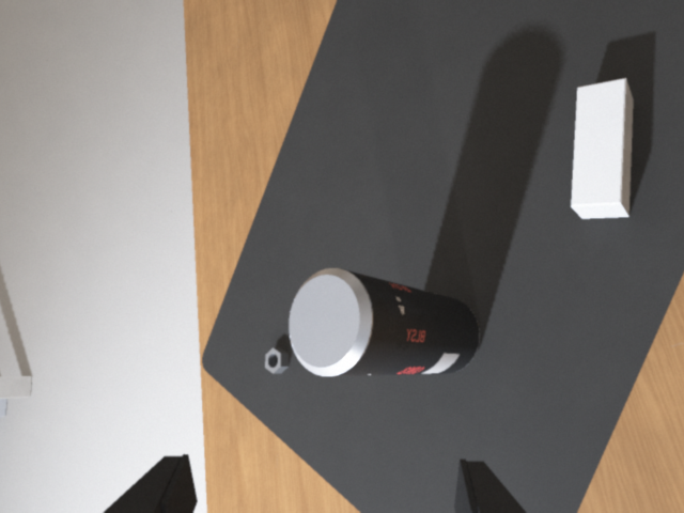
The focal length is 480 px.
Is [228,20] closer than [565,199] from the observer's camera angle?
No

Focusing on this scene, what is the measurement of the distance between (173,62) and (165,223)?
2.284ft

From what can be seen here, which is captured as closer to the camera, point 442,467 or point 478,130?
point 442,467

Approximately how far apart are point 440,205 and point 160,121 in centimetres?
185.1

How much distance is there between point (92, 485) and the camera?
1.765m

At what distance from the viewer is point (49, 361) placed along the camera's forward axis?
7.126ft

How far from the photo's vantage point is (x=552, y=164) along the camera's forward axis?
31.1cm

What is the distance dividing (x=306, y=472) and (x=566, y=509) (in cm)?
20.1

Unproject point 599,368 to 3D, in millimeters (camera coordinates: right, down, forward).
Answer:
(149, 65, 273)

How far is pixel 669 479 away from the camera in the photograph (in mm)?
244

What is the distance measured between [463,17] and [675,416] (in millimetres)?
312

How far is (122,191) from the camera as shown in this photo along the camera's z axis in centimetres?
204.2

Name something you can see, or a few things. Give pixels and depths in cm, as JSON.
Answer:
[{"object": "block", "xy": [603, 150], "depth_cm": 26.5}, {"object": "can", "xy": [378, 327], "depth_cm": 22.4}, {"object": "nut", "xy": [273, 360], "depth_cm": 43.1}]

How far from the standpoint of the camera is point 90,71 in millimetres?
2506

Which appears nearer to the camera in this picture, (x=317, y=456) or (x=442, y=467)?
(x=442, y=467)

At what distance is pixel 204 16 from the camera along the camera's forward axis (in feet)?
2.058

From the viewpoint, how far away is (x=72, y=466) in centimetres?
188.0

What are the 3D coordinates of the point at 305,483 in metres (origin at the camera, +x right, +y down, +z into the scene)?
(-0.029, 0.184, 0.389)
